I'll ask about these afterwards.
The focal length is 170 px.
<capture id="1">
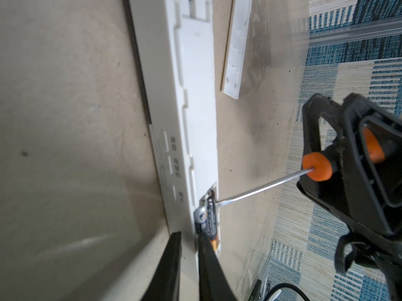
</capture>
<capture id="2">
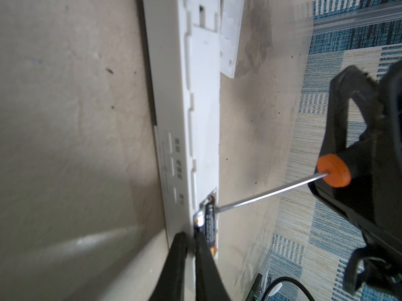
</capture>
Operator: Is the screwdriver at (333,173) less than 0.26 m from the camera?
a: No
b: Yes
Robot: b
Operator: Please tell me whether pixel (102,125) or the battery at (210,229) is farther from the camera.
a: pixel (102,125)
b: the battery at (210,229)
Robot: b
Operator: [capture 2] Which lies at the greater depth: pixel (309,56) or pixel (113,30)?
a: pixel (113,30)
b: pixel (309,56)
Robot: b
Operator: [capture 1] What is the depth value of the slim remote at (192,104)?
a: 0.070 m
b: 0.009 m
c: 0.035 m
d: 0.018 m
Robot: a
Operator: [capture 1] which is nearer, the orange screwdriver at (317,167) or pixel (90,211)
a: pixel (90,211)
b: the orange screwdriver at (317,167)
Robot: a
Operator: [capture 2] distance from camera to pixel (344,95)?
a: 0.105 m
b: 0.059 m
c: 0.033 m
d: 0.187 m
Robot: a
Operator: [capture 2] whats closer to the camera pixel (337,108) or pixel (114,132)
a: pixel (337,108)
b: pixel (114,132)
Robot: b
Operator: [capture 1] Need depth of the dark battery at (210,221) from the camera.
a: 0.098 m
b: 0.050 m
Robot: a
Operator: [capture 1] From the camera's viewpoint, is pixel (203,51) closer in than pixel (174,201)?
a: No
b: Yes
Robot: b
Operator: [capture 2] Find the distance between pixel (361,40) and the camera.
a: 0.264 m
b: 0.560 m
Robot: b
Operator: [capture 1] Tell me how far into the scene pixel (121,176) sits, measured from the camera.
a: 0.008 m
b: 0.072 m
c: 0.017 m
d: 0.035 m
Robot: b
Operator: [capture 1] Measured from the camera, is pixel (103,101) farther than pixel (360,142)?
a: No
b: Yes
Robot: a
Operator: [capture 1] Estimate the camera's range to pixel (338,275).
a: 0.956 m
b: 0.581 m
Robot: b
